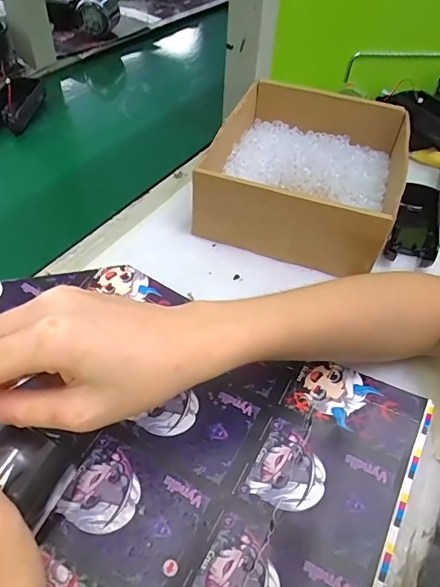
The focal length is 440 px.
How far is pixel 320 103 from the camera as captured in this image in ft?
1.579

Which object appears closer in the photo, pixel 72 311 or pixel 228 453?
pixel 72 311

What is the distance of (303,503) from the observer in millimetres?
262

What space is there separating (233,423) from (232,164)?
0.910 ft

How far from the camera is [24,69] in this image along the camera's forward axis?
653 millimetres

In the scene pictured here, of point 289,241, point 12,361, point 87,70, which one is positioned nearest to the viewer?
point 12,361

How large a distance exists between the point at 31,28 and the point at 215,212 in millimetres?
472

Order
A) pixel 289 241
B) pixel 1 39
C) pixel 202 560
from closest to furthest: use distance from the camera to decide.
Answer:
pixel 202 560 < pixel 289 241 < pixel 1 39

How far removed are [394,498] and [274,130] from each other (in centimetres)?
39.2

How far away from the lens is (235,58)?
0.505 metres

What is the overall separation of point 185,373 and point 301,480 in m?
0.113

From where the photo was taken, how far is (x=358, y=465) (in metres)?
0.274

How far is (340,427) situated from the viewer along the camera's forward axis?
0.290 m

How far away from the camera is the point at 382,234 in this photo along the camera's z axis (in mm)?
349

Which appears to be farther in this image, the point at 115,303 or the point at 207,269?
the point at 207,269

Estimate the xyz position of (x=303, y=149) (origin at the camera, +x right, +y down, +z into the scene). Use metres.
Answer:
(0.091, -0.158, 0.489)

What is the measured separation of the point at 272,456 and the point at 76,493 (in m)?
0.120

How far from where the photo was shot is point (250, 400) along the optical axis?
12.06 inches

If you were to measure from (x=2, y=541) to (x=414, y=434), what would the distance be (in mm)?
235

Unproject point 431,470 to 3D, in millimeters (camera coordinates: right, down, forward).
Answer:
(135, 113, 285)

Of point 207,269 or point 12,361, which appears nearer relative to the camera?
point 12,361

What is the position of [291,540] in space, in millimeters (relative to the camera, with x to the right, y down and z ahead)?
(40, 139, 250)

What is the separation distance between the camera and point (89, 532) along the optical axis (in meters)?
0.249
